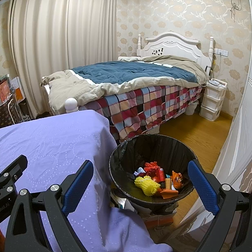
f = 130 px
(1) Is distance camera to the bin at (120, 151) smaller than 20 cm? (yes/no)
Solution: No
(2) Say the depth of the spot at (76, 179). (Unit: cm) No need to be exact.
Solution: About 8 cm
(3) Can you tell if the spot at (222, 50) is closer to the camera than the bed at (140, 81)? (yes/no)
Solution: No
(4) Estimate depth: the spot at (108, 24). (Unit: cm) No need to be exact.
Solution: About 189 cm
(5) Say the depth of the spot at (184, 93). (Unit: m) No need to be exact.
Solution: About 1.22 m
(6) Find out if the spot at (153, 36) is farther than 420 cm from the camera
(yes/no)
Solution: No
